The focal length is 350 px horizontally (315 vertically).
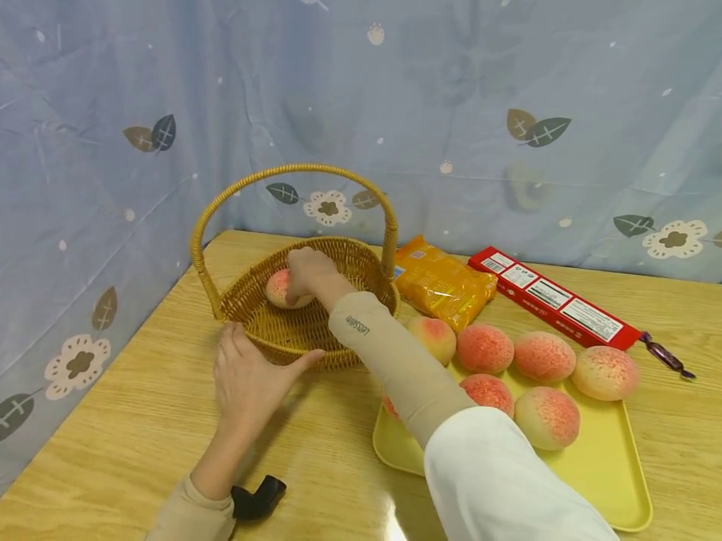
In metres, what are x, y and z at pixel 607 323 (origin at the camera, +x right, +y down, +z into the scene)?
(0.372, 0.089, 0.522)

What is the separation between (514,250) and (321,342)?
16.34 inches

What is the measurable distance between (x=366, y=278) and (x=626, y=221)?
1.480 feet

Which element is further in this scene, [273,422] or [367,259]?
[367,259]

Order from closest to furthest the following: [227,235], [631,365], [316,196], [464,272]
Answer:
1. [631,365]
2. [464,272]
3. [316,196]
4. [227,235]

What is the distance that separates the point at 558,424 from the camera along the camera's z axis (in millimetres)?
376

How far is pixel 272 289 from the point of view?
0.535m

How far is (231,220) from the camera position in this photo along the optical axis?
0.741 meters

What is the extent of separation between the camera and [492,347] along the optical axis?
0.448 metres

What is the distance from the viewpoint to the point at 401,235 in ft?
2.247

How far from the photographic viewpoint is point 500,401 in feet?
1.298

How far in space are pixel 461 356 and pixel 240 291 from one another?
0.339 meters

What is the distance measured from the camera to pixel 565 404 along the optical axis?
1.276 ft

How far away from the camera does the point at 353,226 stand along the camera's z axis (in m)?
0.706

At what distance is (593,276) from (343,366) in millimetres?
506

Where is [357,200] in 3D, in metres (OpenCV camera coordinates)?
(-0.007, -0.146, 0.658)

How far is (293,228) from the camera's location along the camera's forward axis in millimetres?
731

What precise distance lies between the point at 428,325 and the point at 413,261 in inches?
6.90

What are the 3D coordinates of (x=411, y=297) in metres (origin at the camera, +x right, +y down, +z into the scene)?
(0.085, 0.050, 0.584)

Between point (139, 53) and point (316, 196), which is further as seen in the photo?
point (316, 196)

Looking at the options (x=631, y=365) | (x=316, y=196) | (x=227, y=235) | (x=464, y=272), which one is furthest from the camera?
(x=227, y=235)

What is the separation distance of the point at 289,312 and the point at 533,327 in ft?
1.310

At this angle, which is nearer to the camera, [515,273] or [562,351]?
[562,351]
